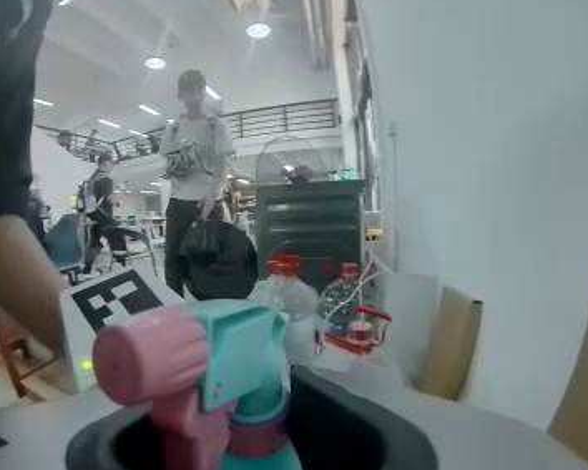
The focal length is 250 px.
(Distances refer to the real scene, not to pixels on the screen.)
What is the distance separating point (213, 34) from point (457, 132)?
5.76 metres

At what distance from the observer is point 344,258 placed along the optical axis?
1.10 m

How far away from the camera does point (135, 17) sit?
127.90 inches

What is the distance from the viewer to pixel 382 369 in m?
0.57

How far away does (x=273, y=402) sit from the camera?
0.08 meters

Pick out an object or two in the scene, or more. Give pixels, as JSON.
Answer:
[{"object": "pink nozzle", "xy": [147, 359]}]

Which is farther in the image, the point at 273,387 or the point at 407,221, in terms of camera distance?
the point at 407,221

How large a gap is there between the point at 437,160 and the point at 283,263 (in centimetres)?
71.4

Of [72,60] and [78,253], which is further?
[72,60]

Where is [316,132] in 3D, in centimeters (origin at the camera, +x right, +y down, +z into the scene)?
(55.5, -237.6, 561.7)

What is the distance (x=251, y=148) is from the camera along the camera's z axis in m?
6.05

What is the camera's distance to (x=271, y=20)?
4.24 meters

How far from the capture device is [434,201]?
957mm

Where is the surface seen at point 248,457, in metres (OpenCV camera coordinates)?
(-0.014, 0.083, 0.074)

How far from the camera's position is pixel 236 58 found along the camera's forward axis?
5.09 metres

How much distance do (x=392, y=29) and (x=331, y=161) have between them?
14.893 ft

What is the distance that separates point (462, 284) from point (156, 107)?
24.155 feet

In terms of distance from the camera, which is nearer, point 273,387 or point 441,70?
point 273,387
